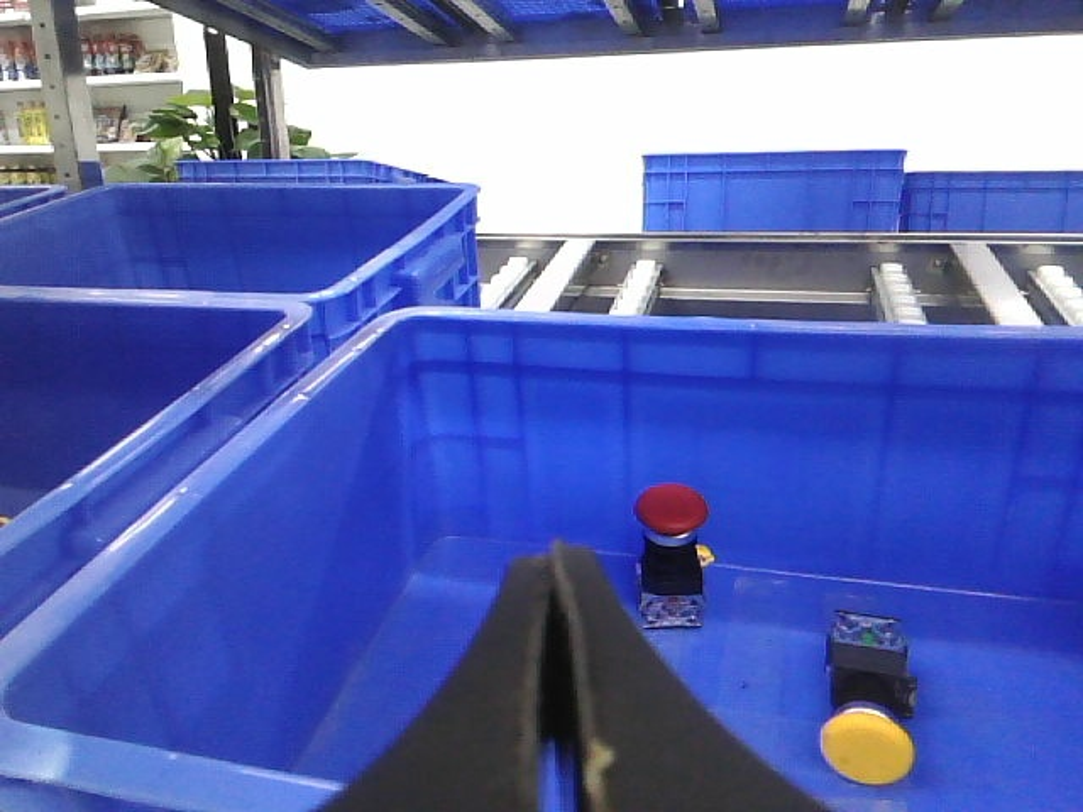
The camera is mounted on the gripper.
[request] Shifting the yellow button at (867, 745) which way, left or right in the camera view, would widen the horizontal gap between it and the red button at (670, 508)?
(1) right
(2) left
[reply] (1)
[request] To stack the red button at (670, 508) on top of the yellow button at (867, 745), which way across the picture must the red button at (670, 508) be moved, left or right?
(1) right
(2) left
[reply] (1)
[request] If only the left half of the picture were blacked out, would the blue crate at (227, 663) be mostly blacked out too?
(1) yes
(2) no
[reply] (1)
